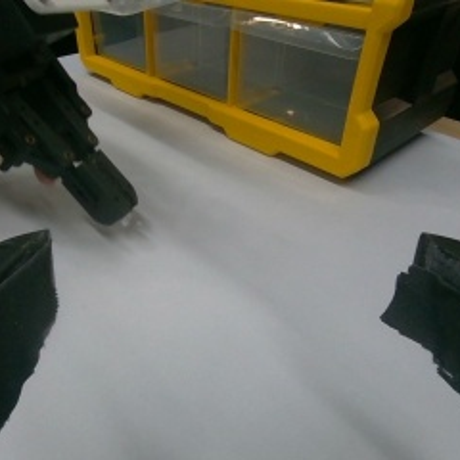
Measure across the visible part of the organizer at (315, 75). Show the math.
Real size ≈ 33.3 cm
Edge pixels: (119, 89), (453, 89)
Size in pixels = 453 - 119 = 334 px
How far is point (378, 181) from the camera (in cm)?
32.0
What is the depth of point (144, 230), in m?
0.276
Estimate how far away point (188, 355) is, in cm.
19.9
